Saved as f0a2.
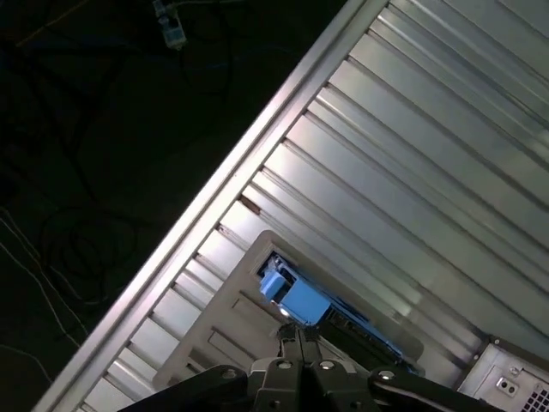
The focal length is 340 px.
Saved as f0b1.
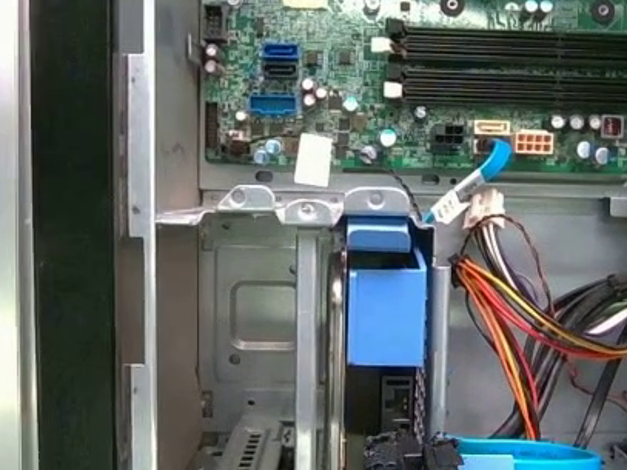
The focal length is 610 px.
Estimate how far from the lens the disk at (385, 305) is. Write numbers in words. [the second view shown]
One hundred sixty-three millimetres.
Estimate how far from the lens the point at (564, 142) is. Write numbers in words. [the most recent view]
Two hundred ninety-five millimetres.
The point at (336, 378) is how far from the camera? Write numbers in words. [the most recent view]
One hundred seventy-two millimetres.
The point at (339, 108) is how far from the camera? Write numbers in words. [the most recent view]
Two hundred ninety-nine millimetres.
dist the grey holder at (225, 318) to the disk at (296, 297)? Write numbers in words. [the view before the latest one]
One hundred seventy millimetres.
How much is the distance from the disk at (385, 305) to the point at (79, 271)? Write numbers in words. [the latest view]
Seventy-seven millimetres.
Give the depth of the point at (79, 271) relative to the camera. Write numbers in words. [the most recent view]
One hundred forty-nine millimetres.
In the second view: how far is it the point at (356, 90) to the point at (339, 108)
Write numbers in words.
Twelve millimetres.
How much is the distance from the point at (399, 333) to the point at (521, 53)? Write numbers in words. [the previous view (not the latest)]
Three hundred forty-nine millimetres.
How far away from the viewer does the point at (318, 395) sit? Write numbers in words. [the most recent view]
One hundred seventy-one millimetres.
